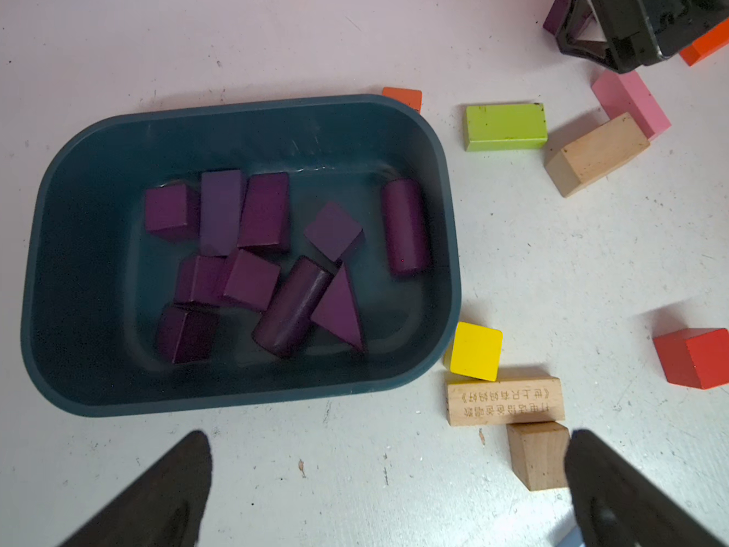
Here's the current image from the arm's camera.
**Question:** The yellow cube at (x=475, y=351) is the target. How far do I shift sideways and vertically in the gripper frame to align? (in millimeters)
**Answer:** 54 mm right and 71 mm down

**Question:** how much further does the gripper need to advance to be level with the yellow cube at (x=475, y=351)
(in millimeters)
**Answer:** about 114 mm

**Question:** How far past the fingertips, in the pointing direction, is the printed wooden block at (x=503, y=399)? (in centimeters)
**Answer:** about 10.7 cm

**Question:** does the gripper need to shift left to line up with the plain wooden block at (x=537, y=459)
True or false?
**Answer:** false

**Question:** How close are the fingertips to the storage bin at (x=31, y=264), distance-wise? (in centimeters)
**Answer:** about 23.3 cm

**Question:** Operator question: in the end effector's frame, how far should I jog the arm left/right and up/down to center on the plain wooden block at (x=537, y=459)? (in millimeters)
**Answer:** 88 mm right and 115 mm down

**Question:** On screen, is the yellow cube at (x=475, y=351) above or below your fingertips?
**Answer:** above

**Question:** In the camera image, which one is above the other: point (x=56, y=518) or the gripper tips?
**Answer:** the gripper tips

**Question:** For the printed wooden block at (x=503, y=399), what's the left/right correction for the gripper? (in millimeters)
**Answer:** 75 mm right

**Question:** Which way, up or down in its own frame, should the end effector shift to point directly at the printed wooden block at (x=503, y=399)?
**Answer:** down

